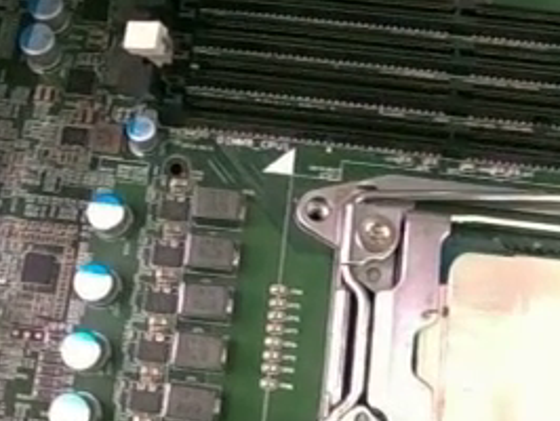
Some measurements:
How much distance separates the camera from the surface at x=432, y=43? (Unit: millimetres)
roughly 193 millimetres
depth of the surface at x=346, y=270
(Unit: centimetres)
roughly 17.8 centimetres
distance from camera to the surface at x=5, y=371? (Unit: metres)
roughly 0.175 metres
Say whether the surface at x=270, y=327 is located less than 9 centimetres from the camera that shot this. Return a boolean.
false
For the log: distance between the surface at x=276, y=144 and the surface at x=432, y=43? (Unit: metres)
roughly 0.043 metres
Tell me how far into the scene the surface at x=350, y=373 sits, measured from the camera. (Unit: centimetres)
roughly 17.4 centimetres
